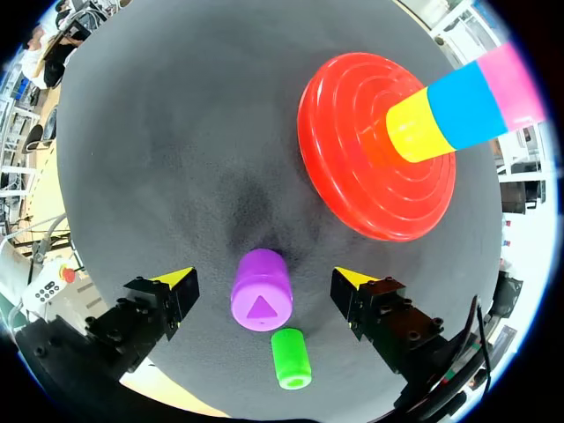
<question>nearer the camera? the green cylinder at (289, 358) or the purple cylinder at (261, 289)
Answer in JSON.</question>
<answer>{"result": "purple cylinder"}</answer>
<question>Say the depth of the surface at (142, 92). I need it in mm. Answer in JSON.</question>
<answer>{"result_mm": 120}</answer>
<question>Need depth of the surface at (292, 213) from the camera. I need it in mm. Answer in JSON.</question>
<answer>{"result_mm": 128}</answer>
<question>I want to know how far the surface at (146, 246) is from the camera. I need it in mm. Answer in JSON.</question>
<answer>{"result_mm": 126}</answer>
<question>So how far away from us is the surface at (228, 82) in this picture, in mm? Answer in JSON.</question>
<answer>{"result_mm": 124}</answer>
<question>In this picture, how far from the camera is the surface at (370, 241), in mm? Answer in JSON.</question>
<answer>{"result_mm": 130}</answer>
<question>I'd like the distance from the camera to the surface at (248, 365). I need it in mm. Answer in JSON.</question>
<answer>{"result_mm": 132}</answer>
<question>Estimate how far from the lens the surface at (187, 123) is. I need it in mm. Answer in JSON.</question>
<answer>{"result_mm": 124}</answer>
